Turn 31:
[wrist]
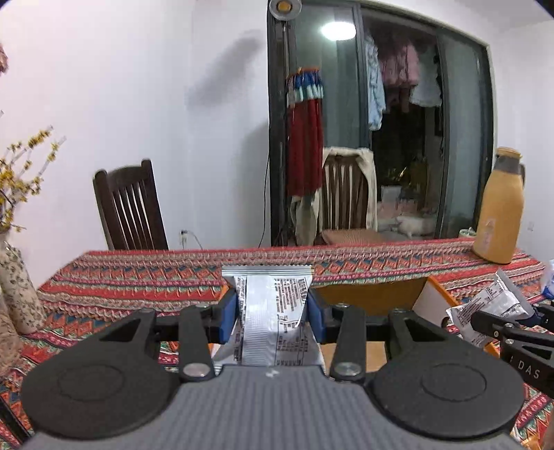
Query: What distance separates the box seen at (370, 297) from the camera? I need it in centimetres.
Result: 36.7 centimetres
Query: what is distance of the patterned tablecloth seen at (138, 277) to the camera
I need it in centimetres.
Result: 50.8 centimetres
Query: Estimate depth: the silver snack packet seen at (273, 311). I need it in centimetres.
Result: 12.7 centimetres
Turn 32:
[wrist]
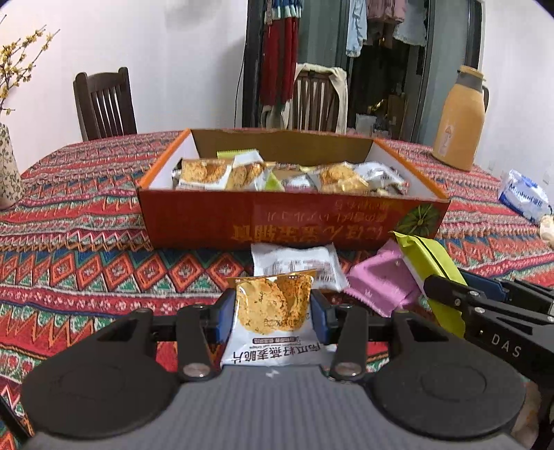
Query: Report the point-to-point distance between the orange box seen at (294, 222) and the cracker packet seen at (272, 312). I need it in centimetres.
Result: 10.9 centimetres
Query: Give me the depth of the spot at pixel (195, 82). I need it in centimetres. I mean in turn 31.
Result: 155.8 centimetres
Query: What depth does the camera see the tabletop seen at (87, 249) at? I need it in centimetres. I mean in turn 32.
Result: 23.4 centimetres
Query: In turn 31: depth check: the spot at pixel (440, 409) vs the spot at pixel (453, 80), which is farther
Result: the spot at pixel (453, 80)
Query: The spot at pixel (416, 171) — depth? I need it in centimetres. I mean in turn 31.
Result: 340.1 centimetres
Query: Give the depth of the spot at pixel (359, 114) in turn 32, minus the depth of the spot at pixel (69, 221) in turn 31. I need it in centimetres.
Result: 275.2 centimetres
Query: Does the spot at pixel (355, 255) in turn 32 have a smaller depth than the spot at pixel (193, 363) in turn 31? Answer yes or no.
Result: no
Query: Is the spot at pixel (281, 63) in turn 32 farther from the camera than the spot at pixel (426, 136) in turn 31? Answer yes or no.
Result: no
